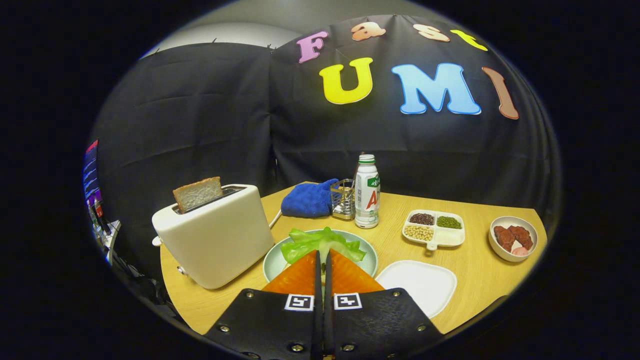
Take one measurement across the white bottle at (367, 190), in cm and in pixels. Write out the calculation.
Actual span: about 6.1 cm
Opposite edges: (354, 190), (380, 190)
Apparent span = 380 - 354 = 26 px
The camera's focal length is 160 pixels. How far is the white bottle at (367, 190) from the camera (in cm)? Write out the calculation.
Distance from the camera = focal length * actual span / apparent span = 160 * 6.1 / 26 = 37.5 cm
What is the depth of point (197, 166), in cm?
73.5
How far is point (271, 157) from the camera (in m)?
1.137
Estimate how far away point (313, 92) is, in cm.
77.9
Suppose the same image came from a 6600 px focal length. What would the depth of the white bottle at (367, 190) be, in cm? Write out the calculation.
Distance from the camera = focal length * actual span / apparent span = 6600 * 6.1 / 26 = 1548.5 cm
